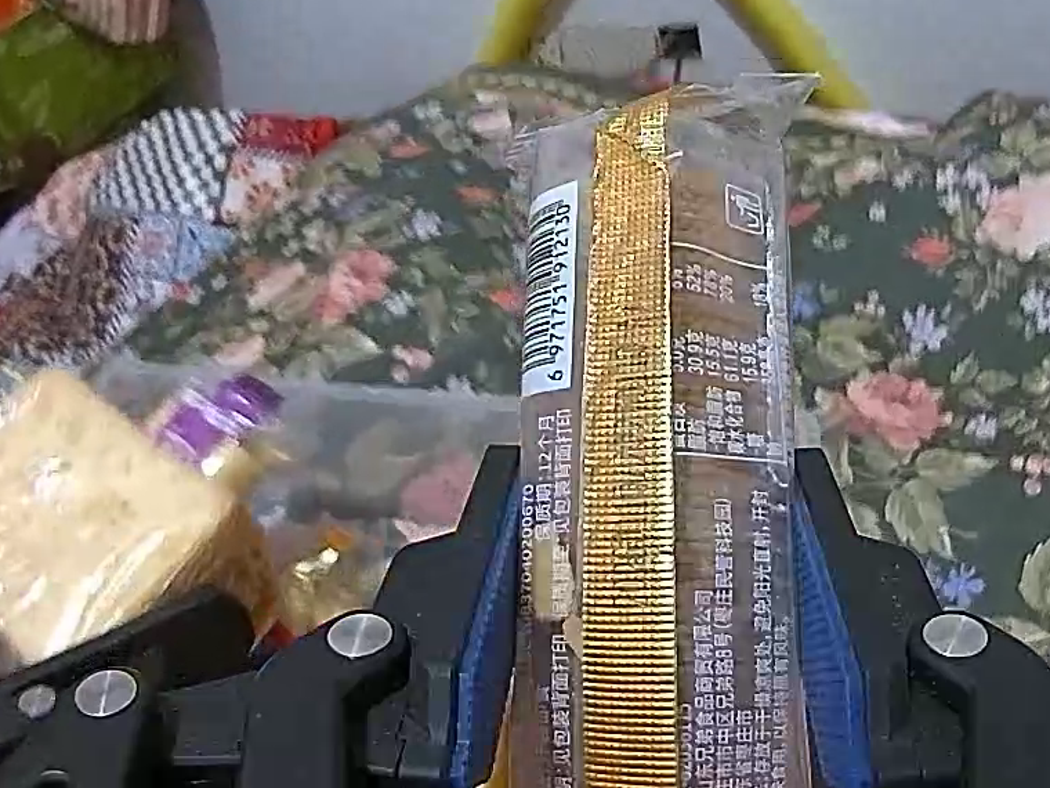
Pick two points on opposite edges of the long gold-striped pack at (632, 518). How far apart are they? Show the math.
Actual span ≈ 3.2 cm
Opposite edges: (522, 518), (790, 518)
Apparent span = 790 - 522 = 268 px
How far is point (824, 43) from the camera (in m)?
1.327
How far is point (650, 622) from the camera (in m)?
0.088
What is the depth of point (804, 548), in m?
0.095
